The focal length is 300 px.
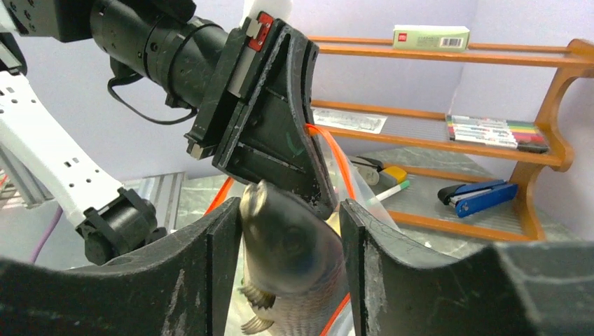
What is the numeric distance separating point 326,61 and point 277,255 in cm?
61.5

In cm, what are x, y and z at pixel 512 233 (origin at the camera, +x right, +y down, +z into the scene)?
(37.3, 11.9, 53.5)

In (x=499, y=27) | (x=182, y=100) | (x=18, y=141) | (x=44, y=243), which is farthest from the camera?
(x=499, y=27)

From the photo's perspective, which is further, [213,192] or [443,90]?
[443,90]

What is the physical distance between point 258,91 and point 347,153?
0.618 meters

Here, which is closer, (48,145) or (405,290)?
(405,290)

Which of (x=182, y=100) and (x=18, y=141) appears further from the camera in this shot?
(x=18, y=141)

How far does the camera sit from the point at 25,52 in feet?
1.738

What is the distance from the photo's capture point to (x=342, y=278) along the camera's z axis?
5.70 inches

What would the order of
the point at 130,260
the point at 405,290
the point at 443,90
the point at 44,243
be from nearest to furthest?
1. the point at 405,290
2. the point at 130,260
3. the point at 44,243
4. the point at 443,90

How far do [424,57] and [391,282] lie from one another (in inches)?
18.94

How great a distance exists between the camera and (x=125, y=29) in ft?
0.646

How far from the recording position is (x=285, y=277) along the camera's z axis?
129 millimetres

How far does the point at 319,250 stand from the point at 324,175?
0.266ft

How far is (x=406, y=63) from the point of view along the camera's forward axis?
72.2 cm

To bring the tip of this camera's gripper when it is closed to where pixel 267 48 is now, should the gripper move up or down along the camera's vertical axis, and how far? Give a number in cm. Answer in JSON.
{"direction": "up", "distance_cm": 8.5}

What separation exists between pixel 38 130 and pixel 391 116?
0.559 metres

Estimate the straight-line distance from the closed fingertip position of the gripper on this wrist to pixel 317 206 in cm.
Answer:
6.2

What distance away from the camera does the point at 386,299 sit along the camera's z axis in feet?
0.223

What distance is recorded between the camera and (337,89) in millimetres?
717

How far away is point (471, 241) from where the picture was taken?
0.527 m

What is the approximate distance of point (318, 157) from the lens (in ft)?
0.667

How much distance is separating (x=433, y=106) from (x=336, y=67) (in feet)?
1.007

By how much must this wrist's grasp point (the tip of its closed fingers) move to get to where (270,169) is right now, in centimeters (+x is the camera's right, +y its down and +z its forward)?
(-1.5, -1.7, 5.4)

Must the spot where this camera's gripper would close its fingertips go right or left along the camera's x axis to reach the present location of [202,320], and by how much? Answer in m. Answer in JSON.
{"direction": "left", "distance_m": 0.024}

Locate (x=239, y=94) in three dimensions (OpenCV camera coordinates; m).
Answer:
(-0.037, -0.042, 0.179)

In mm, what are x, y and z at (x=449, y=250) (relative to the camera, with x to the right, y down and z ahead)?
(249, 143, 513)
